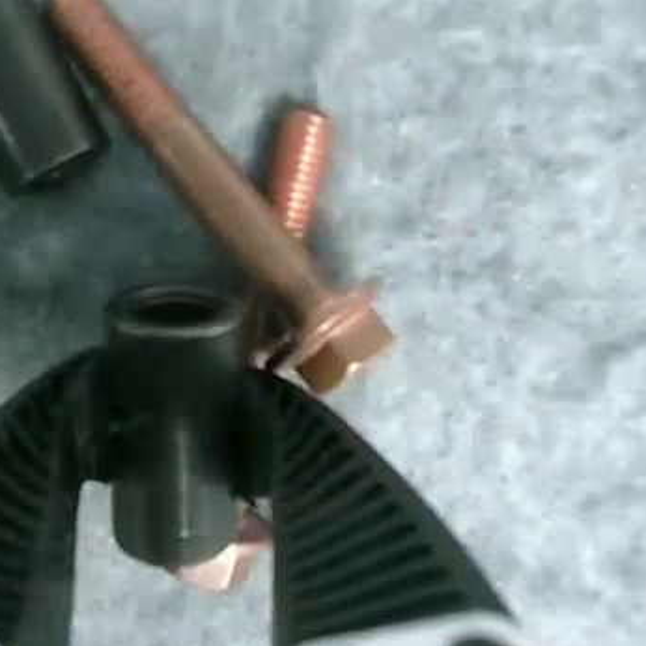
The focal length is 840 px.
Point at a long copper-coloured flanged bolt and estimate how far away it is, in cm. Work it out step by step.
Position in the image: (344, 335)
Endpoints: (119, 20), (361, 365)
Size in the image = √((361 - 119)² + (365 - 20)²) = 421 px
Real size ≈ 6.6 cm
Distance = focal length × real size / size in the image = 840 × 6.6 / 421 = 13.2 cm
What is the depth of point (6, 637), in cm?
7.9
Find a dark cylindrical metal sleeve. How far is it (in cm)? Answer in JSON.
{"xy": [38, 124], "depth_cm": 12.5}
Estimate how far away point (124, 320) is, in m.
0.109
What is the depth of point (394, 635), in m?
0.076
